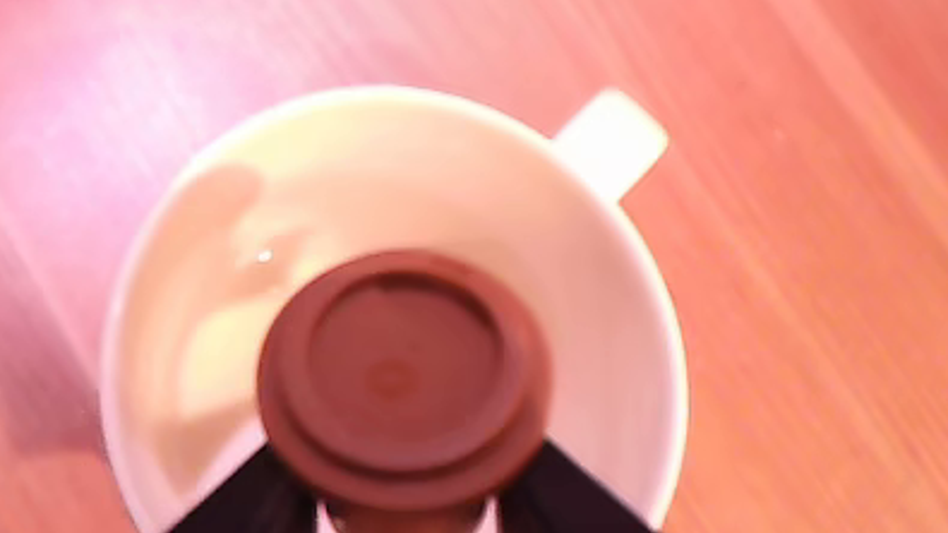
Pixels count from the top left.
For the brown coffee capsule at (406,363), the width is 0.025 metres.
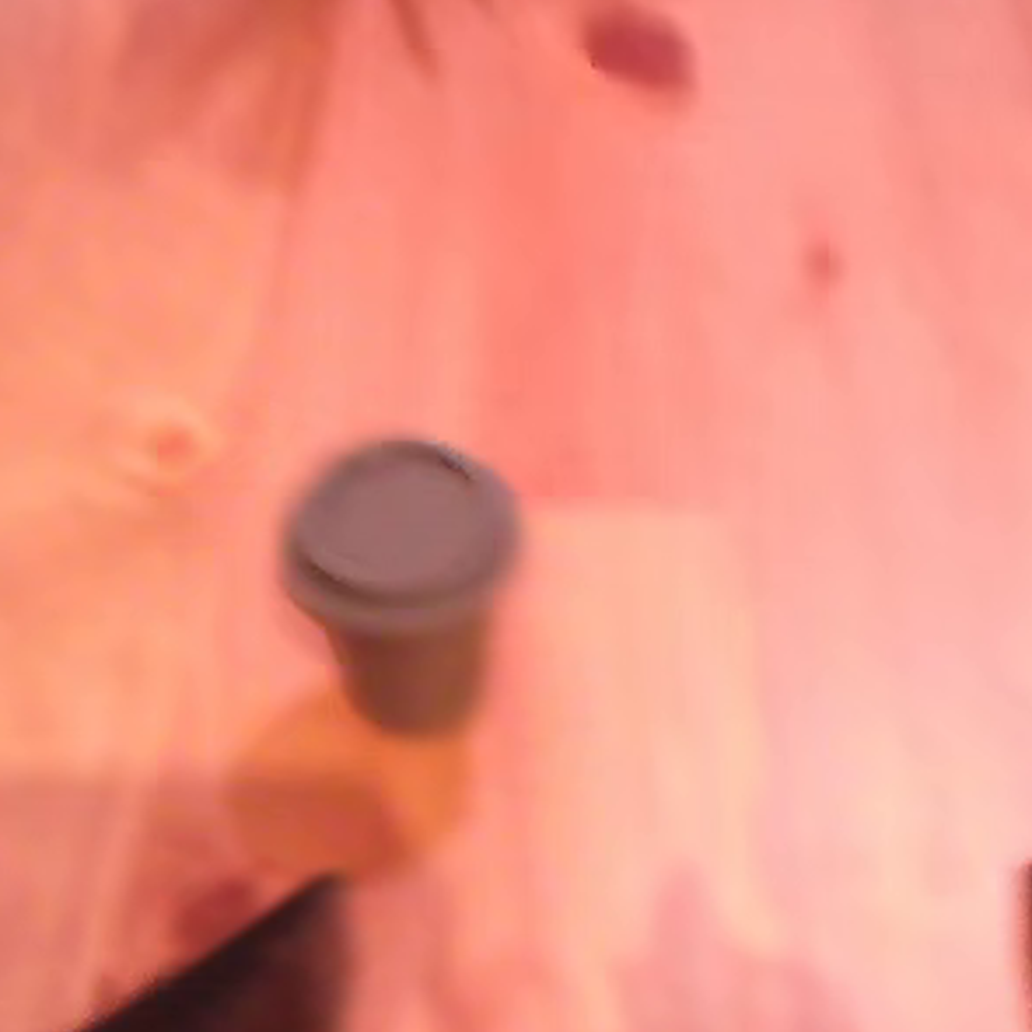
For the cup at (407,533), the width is 0.032 metres.
